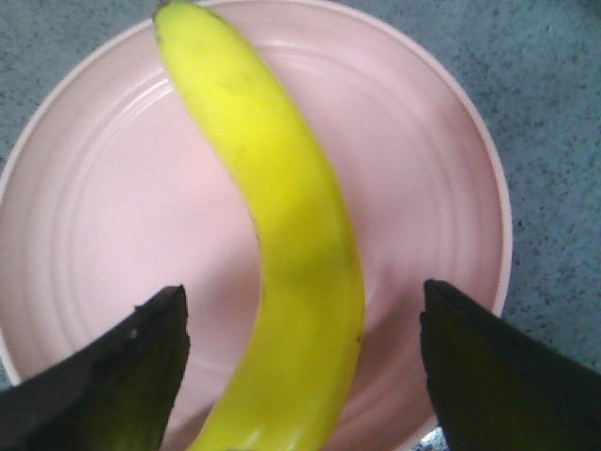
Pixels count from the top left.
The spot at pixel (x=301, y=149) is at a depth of 156 millimeters.
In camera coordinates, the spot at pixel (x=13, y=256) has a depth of 183 millimeters.
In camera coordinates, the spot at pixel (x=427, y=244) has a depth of 182 millimeters.
